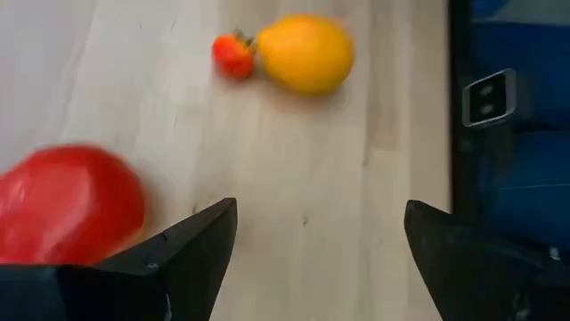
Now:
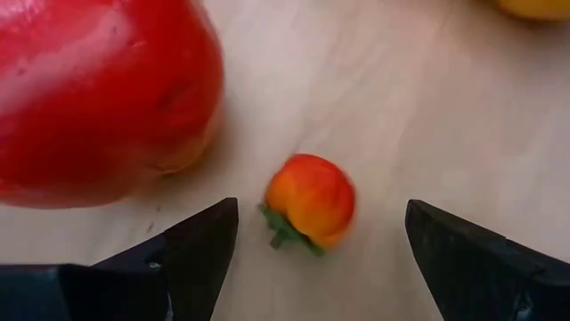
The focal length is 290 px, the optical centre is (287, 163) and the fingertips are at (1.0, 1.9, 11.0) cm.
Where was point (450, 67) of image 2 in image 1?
[272, 128]
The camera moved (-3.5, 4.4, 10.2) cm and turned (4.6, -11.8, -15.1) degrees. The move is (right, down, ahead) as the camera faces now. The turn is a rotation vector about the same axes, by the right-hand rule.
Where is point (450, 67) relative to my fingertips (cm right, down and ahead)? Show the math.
In image 1: (272, 128)
Lens distortion: small
Without the rotation = (272, 128) rotated by (-4.6, 11.8, 15.1) degrees = (338, 156)
Parallax in x = 338 - 450 = -112 px
Pixels from centre = 338 - 287 = 51 px
Depth = (focal length * move right - pixels from centre * move ahead) / parallax = (290 * (-3.5) - 51 * 10.2) / (-112) = (-1015 - 520.2) / (-112) = -1535.2 / (-112) = 13.7 cm
Right of the camera = (x - centre x) * depth / focal length = (450 - 287) * 13.7 / 290 = 7.7 cm
Down from the camera = (y - centre y) * depth / focal length = (67 - 163) * 13.7 / 290 = -4.5 cm
Offset = (right, down, depth) - fingertips = (7.7, -4.5, 13.7) - (1.0, 1.9, 11.0) = (6.7, -6.4, 2.7) cm
Between the fingers? no
